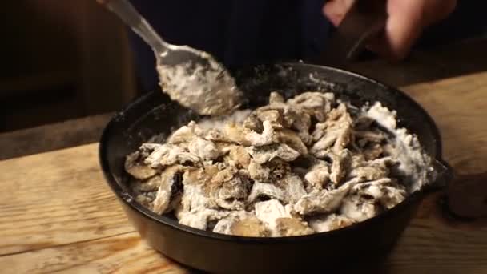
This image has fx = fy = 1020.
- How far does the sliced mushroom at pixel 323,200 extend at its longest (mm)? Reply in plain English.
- Maybe 47 mm.
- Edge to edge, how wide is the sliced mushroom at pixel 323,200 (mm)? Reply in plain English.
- Best guess: 18 mm.
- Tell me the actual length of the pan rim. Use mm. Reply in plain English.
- It measures roughly 233 mm.
